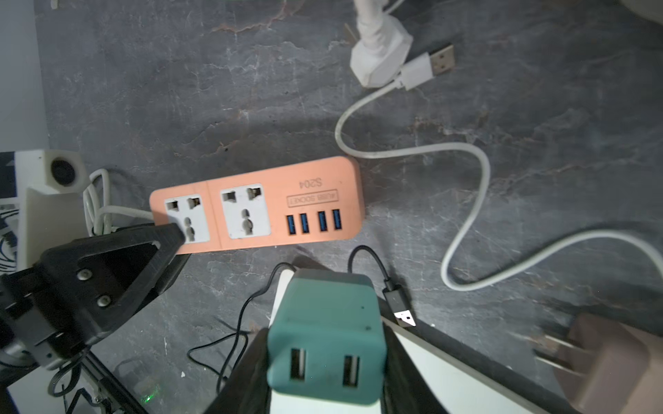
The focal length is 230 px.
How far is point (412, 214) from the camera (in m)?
0.16
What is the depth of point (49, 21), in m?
0.34
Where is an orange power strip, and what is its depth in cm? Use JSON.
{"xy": [300, 203], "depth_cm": 15.1}
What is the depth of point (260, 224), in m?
0.16
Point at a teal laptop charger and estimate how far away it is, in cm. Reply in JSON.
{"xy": [325, 337], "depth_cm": 7.5}
